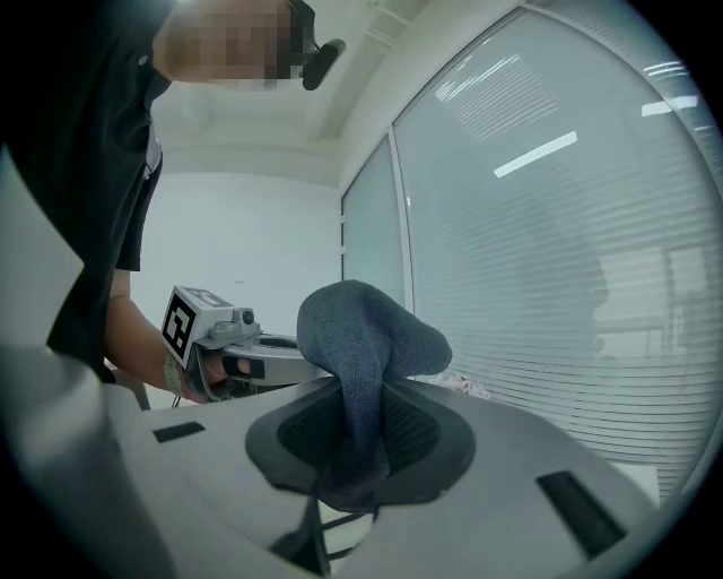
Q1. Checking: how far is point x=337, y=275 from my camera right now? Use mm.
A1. Estimated at 1589 millimeters.

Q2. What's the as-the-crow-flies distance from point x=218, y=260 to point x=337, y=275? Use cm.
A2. They're about 105.7 centimeters apart.

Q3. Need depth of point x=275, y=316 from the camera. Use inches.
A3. I'd estimate 52.6 inches.

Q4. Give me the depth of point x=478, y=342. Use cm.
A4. Somewhere near 49.0 centimeters.

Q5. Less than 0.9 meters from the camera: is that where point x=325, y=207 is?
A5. No.

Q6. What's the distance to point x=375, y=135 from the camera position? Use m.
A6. I'd say 1.026 meters.

